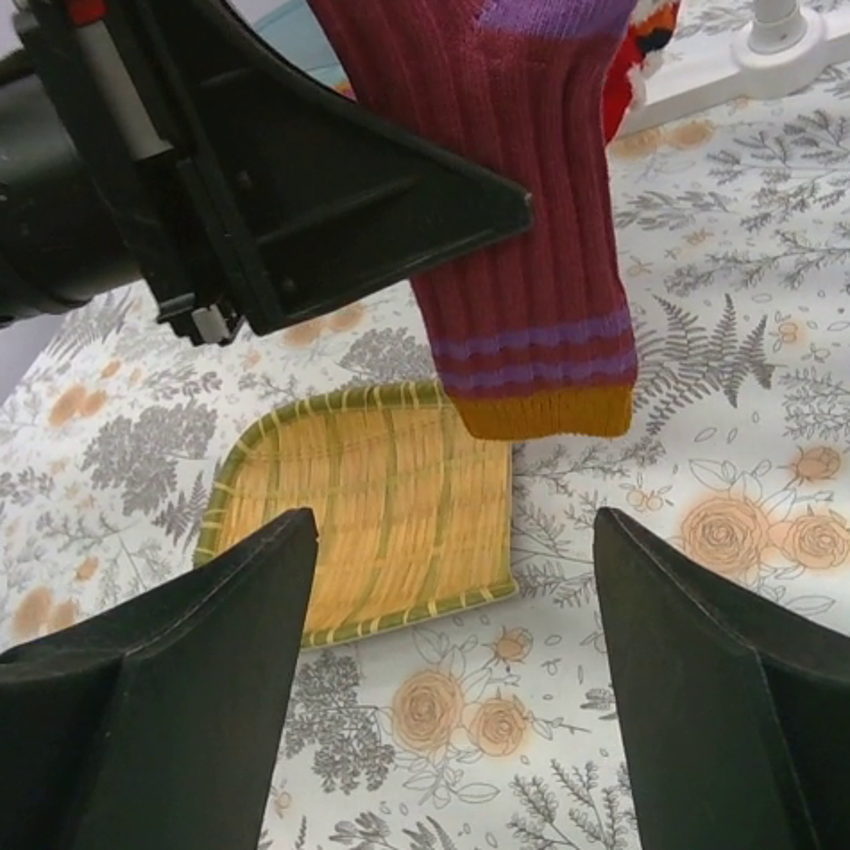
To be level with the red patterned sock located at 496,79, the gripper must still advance 4.6 inches.
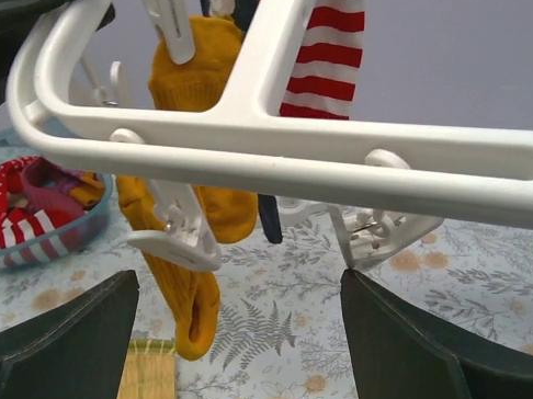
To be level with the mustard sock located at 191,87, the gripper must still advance 5.4 inches.
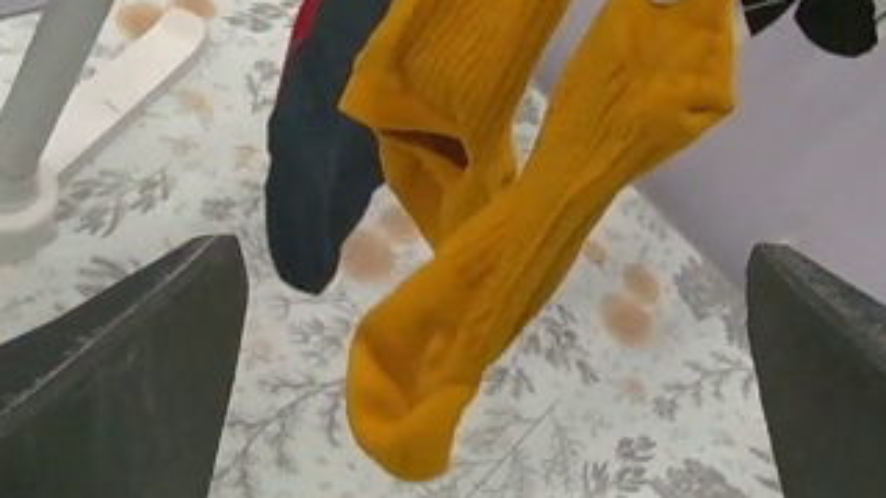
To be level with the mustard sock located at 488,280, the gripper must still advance 1.5 inches.
